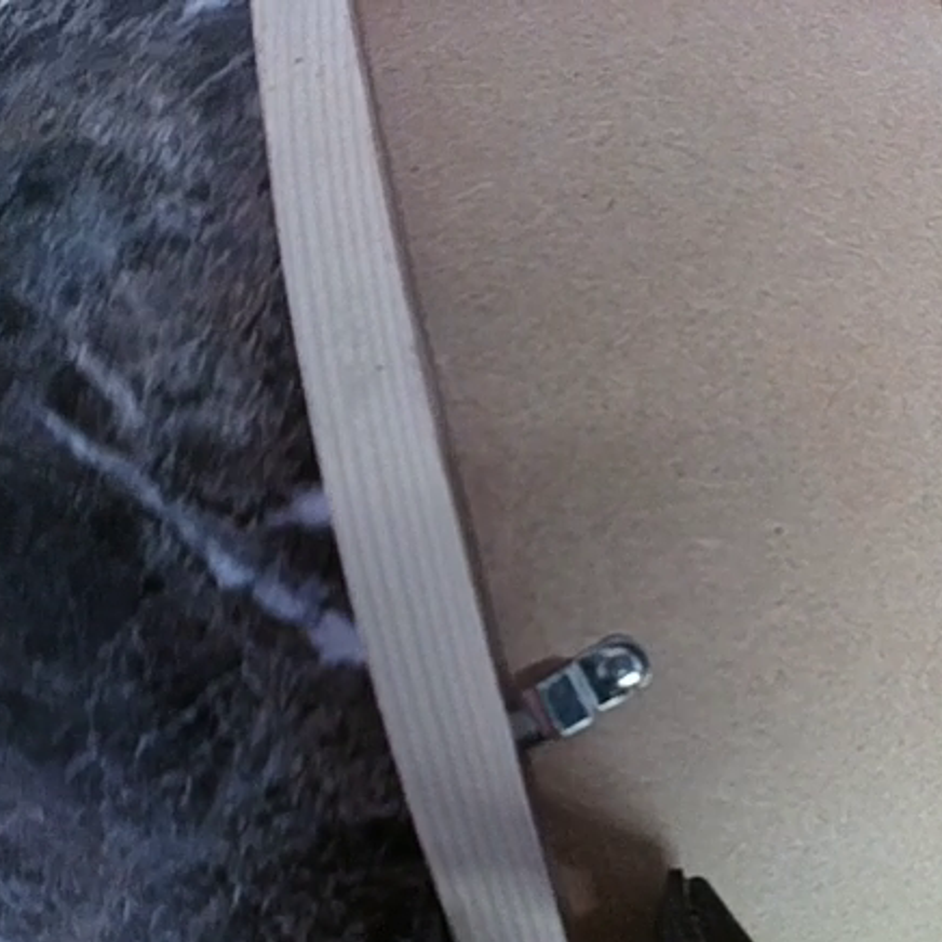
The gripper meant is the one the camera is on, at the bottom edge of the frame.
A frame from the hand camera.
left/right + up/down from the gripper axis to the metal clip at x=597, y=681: right by 5mm and up by 27mm
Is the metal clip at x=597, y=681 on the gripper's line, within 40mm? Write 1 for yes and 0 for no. 1
